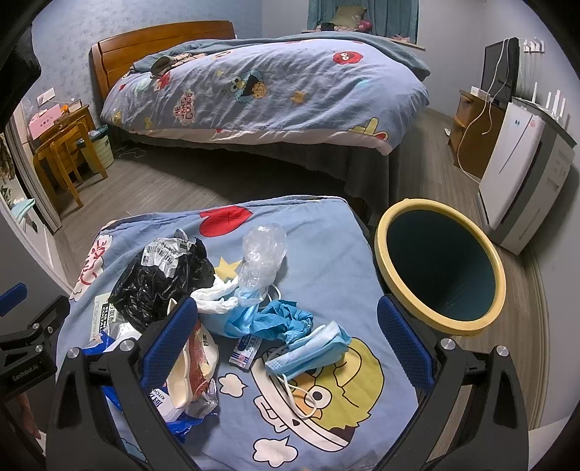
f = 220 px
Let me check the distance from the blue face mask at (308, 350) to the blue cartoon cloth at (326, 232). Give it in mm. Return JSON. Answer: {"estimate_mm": 195}
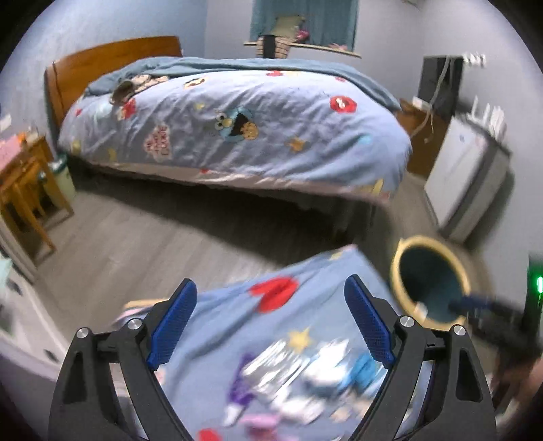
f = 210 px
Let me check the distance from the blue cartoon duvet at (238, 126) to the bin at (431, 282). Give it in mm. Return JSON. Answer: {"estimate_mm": 743}
